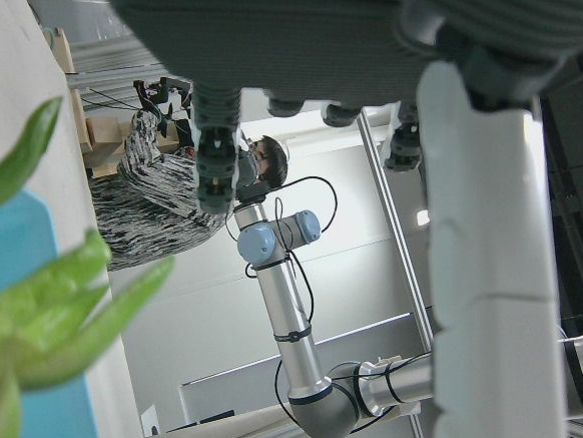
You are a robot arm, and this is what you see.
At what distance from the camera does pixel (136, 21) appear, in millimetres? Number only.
82
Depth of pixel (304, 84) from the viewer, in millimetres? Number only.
97
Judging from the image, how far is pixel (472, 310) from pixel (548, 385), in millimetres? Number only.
15
